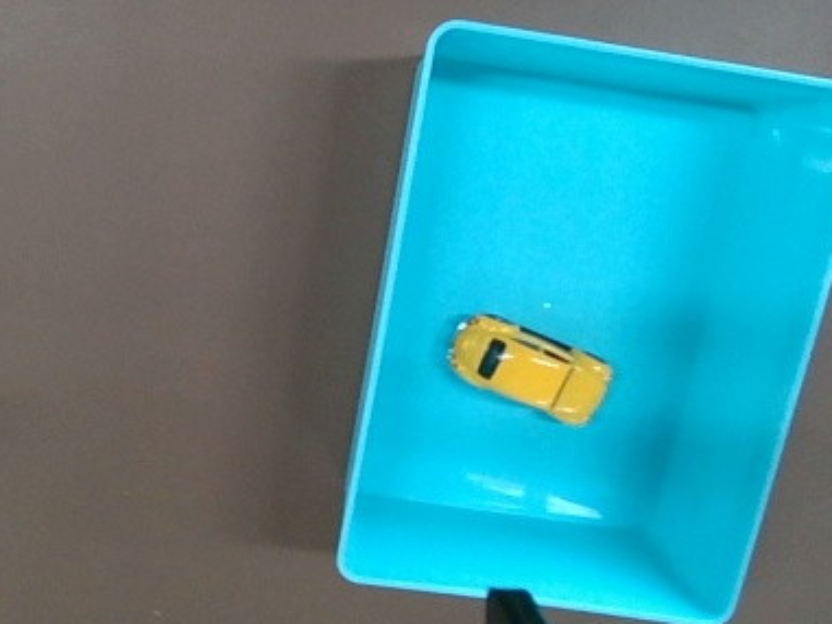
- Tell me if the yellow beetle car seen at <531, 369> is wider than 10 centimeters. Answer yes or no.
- no
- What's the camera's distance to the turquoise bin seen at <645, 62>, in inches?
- The turquoise bin seen at <645, 62> sits about 18 inches away.
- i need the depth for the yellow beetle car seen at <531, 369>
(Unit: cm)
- About 54 centimeters from the camera.
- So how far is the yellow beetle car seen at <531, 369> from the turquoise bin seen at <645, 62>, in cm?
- Just about 20 centimeters.
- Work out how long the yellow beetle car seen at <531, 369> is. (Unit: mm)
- Around 103 millimeters long.
